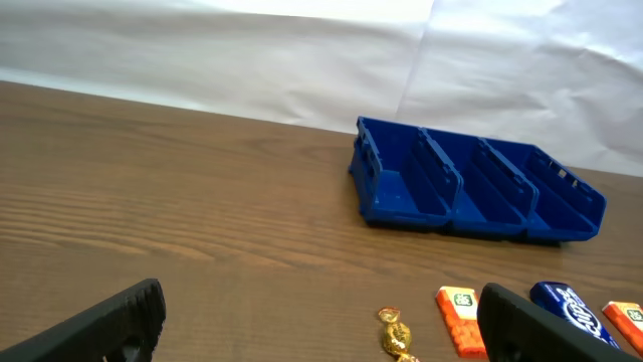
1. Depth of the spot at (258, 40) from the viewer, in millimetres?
~519mm
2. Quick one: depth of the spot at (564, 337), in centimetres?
~6.3cm
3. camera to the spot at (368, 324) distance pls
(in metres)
~0.283m
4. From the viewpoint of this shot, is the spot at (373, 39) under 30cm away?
no
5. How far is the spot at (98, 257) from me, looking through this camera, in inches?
~11.3in
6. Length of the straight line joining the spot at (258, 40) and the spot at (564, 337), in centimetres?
~54.1cm
